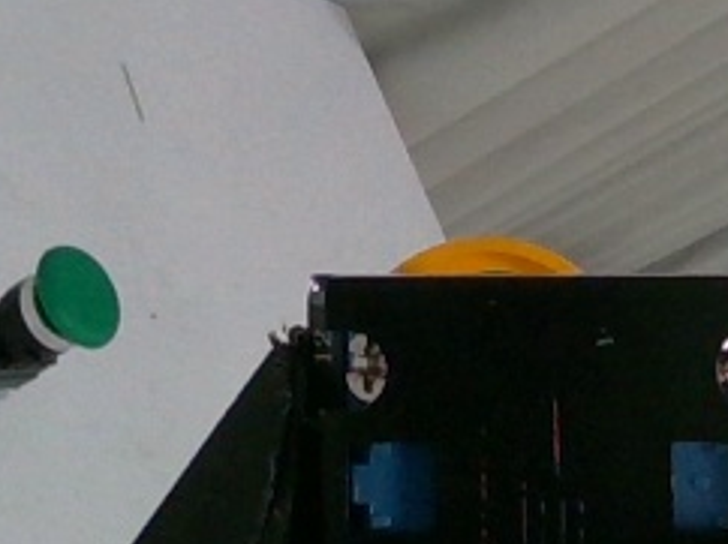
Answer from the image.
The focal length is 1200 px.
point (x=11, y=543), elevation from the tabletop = 0mm
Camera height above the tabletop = 314mm
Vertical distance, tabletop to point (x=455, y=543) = 278mm
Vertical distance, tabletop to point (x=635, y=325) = 296mm
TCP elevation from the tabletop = 283mm
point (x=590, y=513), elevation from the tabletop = 287mm
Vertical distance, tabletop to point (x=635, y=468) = 291mm
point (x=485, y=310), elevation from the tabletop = 287mm
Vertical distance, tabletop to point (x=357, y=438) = 275mm
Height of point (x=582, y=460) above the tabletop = 288mm
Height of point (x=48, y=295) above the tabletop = 72mm
